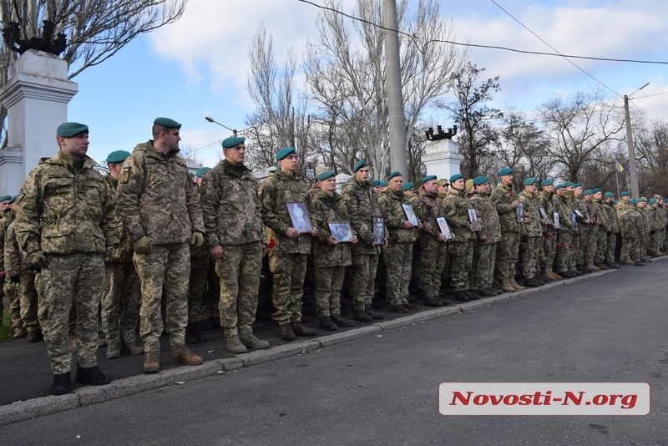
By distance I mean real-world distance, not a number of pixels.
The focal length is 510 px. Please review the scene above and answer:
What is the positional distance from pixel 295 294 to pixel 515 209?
5.64m

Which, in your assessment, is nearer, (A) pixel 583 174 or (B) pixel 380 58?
(B) pixel 380 58

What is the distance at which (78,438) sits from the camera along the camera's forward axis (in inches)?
140

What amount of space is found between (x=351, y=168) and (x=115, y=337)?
30716 millimetres

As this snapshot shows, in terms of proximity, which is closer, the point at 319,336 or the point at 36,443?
the point at 36,443

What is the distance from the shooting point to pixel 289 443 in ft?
10.9

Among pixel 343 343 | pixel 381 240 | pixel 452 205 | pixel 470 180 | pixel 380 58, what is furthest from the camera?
pixel 380 58

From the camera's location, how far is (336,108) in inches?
1209

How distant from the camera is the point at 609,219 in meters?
14.9

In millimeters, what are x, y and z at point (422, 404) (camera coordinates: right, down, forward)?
(673, 1388, 3902)

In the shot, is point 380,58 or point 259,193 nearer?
point 259,193

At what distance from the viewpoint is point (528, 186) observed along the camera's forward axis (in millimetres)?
11328

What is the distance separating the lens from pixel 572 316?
731 centimetres

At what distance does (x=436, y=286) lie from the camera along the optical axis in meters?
9.13

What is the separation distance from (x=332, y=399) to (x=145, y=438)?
1.42 m

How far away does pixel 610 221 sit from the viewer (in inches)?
587

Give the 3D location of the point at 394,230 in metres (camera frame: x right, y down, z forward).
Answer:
(0.97, 0.11, 8.15)

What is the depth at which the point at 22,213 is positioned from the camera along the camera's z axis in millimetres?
4414

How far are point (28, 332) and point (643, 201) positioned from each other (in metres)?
17.5

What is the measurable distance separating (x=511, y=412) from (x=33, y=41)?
447 inches

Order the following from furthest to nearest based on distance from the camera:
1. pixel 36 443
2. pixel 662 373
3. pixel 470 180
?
pixel 470 180, pixel 662 373, pixel 36 443

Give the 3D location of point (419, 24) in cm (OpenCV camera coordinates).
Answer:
(458, -1061, 2733)

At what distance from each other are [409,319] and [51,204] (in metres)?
4.91
